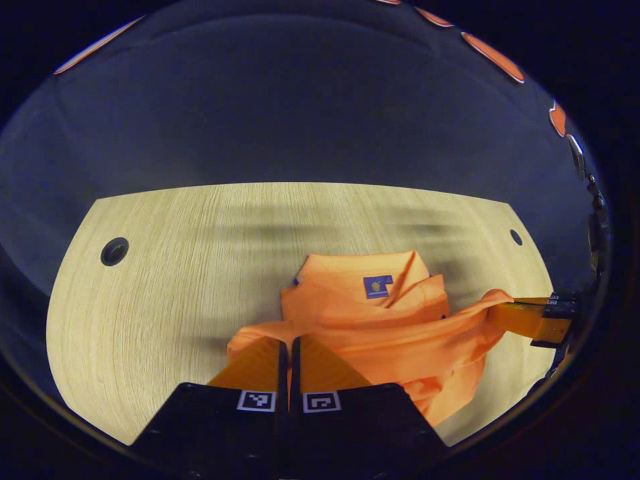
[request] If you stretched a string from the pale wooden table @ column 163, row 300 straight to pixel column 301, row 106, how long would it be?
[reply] As the crow flies, the pale wooden table @ column 163, row 300 to pixel column 301, row 106 is 32.8 centimeters.
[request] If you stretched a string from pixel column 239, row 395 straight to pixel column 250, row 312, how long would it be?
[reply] As the crow flies, pixel column 239, row 395 to pixel column 250, row 312 is 13.2 centimeters.
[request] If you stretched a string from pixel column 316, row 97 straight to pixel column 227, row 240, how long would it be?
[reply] As the crow flies, pixel column 316, row 97 to pixel column 227, row 240 is 25.3 centimeters.
